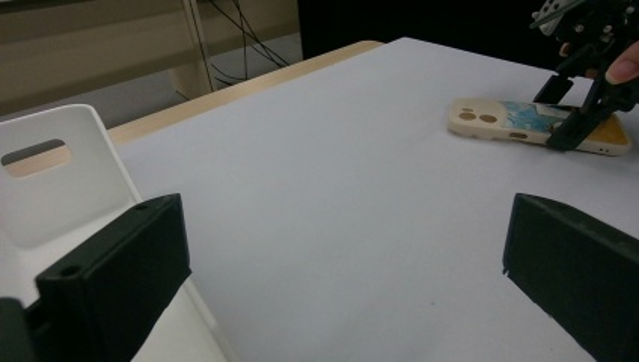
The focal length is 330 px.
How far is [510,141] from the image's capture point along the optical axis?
35.3cm

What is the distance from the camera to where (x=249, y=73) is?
2.19 metres

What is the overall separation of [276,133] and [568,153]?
313 mm

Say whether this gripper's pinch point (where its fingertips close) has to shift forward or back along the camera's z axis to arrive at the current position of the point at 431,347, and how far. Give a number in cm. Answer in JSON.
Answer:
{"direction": "forward", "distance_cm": 7.6}

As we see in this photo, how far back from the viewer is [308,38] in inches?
56.24

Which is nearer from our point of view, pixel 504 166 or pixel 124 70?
pixel 504 166

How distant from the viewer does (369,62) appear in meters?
0.55

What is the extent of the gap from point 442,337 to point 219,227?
0.599ft

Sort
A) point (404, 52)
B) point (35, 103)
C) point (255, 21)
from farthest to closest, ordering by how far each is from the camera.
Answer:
1. point (255, 21)
2. point (35, 103)
3. point (404, 52)

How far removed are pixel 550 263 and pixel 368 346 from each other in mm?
141

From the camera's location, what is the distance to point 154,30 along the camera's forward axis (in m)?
1.45

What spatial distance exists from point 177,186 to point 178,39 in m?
1.48

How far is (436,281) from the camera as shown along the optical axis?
0.22 meters

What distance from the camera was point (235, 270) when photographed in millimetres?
236

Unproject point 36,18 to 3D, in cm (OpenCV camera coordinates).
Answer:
(-104.3, -60.2, 120.3)

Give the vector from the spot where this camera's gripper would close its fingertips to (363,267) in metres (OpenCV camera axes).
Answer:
(0.023, 0.054, 0.121)

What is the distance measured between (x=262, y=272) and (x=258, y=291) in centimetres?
1.6

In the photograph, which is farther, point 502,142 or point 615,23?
point 502,142

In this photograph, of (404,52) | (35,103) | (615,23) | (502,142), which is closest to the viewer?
(615,23)

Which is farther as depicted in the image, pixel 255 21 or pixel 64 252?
pixel 255 21

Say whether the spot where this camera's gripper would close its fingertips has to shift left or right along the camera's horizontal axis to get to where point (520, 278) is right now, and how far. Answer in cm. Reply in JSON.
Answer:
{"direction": "right", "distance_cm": 4.4}

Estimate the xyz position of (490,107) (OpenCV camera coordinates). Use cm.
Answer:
(19.8, -8.5, 37.5)

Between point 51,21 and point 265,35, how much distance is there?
928 mm

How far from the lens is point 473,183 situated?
302 millimetres

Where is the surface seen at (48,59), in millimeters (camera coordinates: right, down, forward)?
(-1066, -482, 1281)

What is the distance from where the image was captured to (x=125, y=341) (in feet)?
0.21

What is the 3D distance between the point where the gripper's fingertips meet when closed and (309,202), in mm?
177
